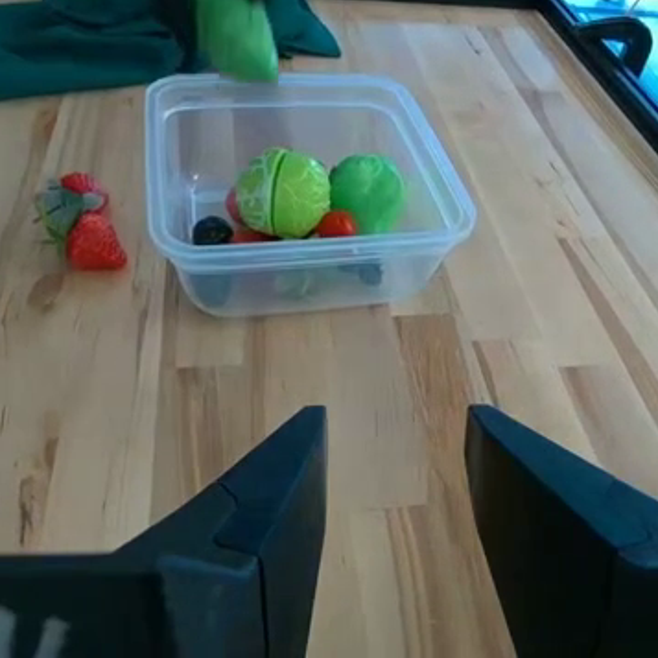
In the gripper frame, the vertical correction needed to align with the bright green rounded toy vegetable located at (367, 190) is 0.007 m up.
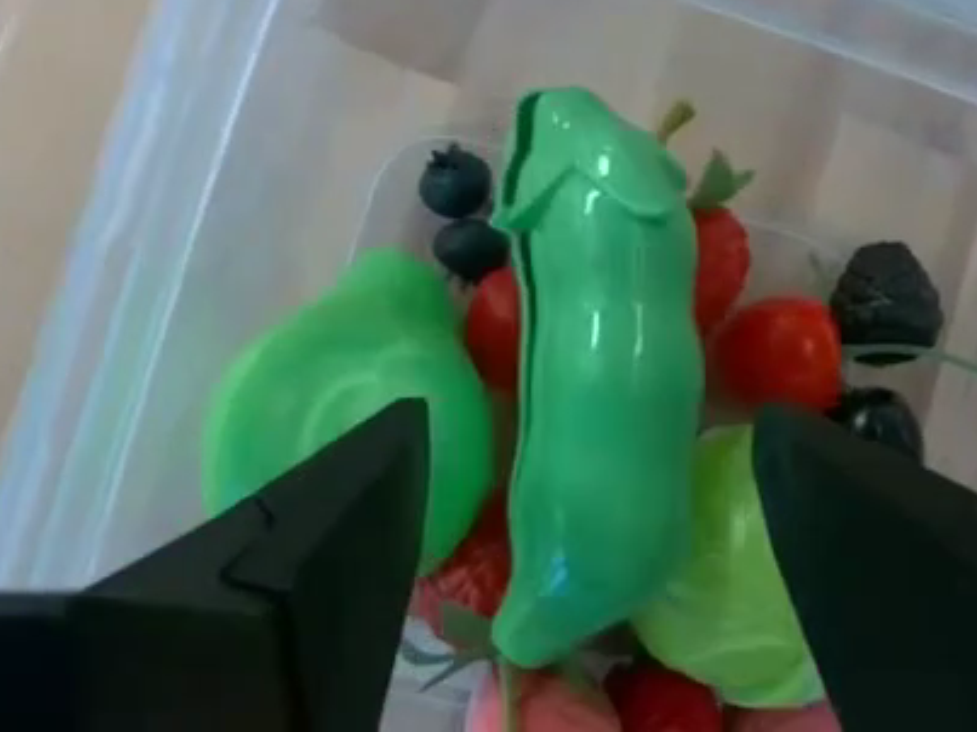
In the gripper frame, the vertical correction needed to align with the long green pod located at (592, 214) is 0.026 m up.
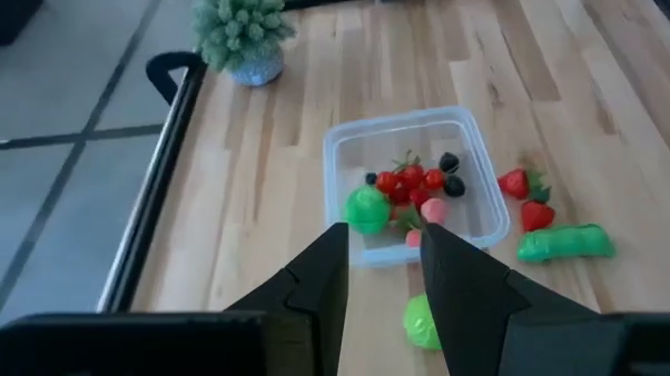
In the gripper frame, the vertical correction needed to align with the long green pod located at (564, 241) is 0.122 m down.
